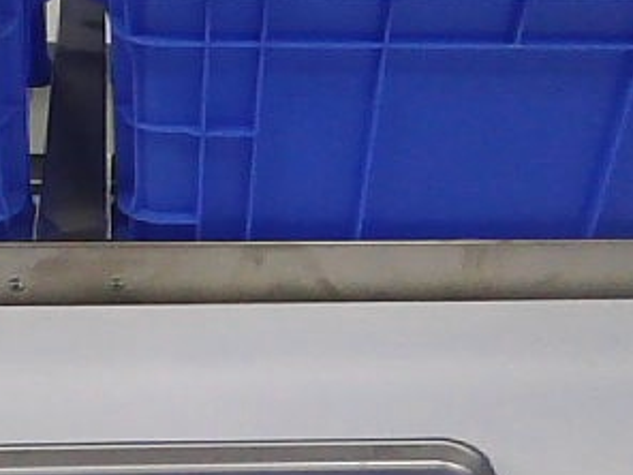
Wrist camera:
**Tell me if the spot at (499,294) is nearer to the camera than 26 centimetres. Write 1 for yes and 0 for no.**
0

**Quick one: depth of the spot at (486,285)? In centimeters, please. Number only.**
63.2

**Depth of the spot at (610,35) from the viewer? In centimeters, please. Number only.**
56.9

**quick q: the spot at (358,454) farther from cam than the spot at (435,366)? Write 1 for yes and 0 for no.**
0

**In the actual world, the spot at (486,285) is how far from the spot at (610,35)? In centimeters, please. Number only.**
15.3

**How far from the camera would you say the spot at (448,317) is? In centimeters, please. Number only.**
60.2

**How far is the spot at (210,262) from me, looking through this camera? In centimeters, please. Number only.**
59.5

